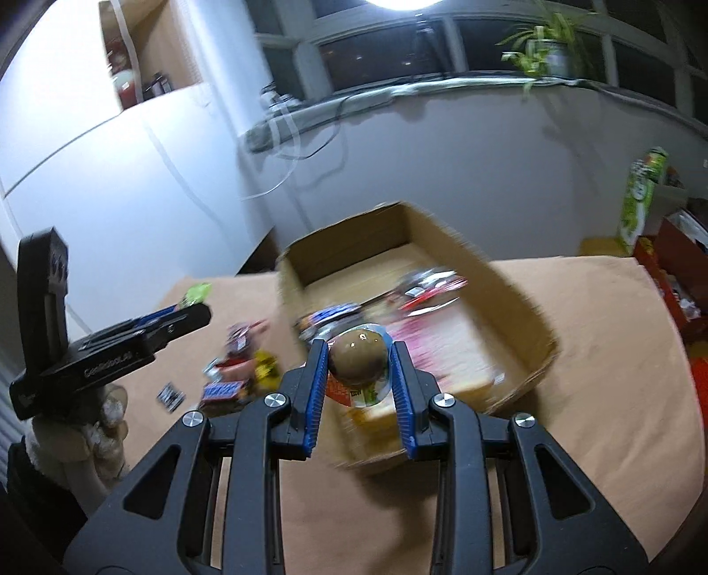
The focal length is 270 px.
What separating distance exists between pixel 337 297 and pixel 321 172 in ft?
1.62

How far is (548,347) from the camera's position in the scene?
147mm

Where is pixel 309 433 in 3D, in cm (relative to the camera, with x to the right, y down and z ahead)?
(-1.4, 4.5, 6.9)

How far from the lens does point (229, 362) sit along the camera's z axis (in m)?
0.26

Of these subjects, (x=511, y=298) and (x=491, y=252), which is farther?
(x=491, y=252)

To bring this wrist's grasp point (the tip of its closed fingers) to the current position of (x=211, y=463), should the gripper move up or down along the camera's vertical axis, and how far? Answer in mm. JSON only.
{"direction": "down", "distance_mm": 18}

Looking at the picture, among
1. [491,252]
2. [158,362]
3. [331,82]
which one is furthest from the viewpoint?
[331,82]

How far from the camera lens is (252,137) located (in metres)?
0.64

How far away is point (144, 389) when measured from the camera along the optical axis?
27.9 centimetres

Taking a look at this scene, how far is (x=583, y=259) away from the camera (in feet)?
0.81

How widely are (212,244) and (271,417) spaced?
25.65 inches

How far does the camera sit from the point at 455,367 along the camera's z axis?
0.578ft

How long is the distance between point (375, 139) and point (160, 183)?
1.674 ft

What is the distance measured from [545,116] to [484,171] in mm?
222

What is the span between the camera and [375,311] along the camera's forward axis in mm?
284

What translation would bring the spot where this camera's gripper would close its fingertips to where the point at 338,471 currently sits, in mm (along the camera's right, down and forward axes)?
(-15, 113, 43)

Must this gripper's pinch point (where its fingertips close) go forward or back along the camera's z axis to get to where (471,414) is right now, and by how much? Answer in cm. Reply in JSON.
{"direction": "back", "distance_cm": 6.0}

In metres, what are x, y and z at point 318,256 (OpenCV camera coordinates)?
(-0.046, -0.028, 0.336)

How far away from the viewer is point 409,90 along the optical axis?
487mm

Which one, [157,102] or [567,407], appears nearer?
[567,407]

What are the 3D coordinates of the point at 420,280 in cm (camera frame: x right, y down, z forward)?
(5.6, 0.1, 23.4)

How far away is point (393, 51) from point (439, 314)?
4.482 feet

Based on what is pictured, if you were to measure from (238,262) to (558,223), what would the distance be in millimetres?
900

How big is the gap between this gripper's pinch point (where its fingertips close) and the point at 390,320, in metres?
0.09

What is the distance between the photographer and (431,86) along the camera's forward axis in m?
0.47

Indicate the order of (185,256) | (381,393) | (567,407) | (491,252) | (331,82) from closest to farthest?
(381,393)
(567,407)
(185,256)
(491,252)
(331,82)

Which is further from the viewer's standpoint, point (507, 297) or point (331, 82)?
point (331, 82)
